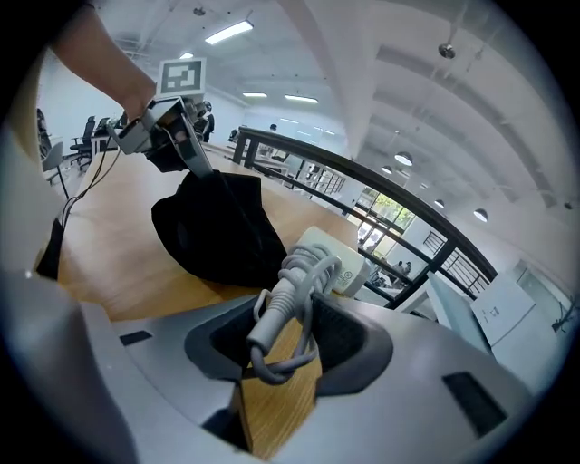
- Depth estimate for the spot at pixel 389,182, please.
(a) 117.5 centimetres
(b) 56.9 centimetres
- b
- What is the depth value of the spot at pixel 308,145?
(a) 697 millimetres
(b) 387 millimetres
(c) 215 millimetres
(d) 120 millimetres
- a
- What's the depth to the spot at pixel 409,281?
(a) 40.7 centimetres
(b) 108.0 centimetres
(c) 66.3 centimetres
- c
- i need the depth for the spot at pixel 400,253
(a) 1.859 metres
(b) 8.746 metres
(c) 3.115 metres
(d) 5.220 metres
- d
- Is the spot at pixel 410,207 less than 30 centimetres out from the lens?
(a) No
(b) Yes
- a
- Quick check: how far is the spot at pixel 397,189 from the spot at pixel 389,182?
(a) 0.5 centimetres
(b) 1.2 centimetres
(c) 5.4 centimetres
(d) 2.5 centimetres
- c
